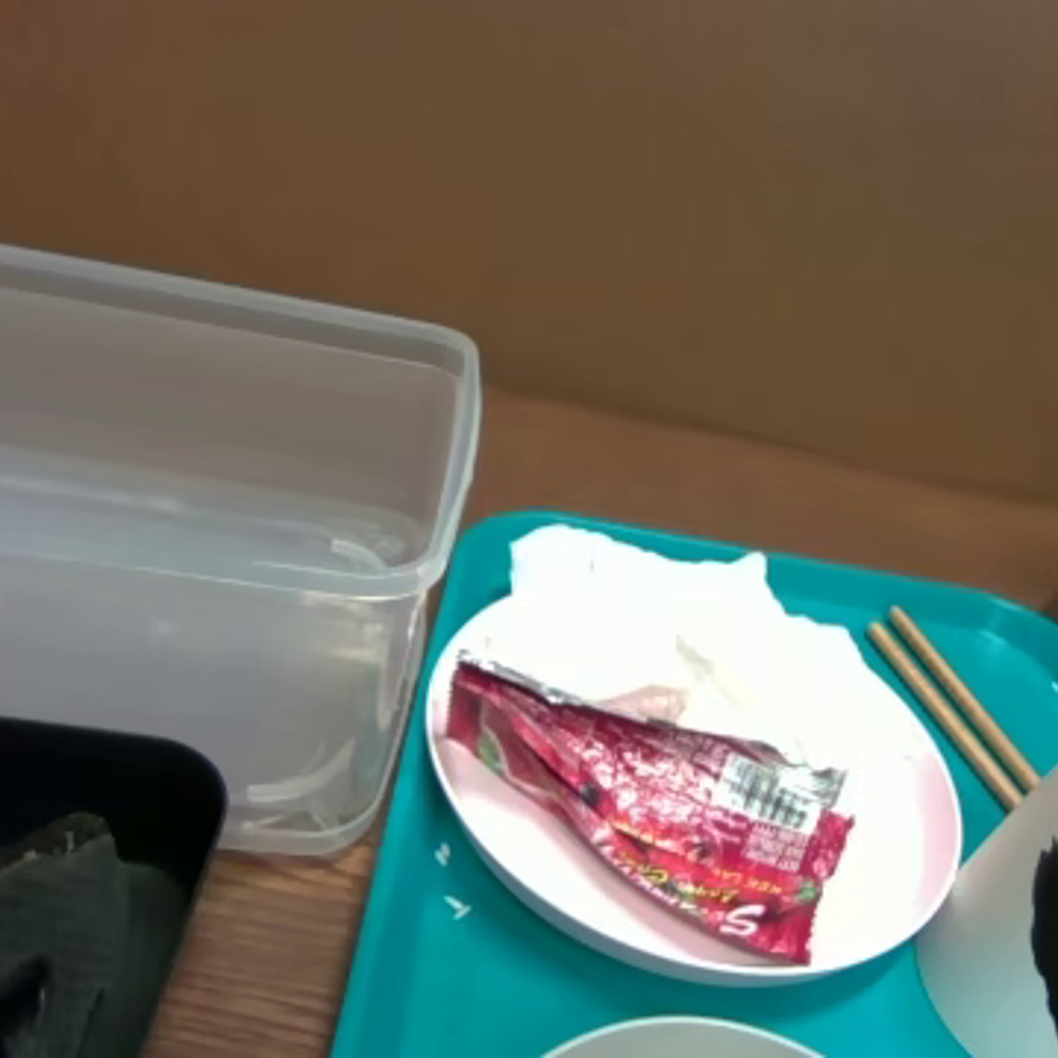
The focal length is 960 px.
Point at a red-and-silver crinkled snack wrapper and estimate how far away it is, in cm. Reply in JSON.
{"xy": [656, 809], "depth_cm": 28.8}
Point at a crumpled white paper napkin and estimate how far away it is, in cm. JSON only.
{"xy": [642, 601], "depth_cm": 37.4}
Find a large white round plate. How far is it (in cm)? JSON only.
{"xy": [912, 839], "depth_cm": 32.6}
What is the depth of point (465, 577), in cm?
39.6
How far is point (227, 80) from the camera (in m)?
0.54
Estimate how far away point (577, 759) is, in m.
0.29
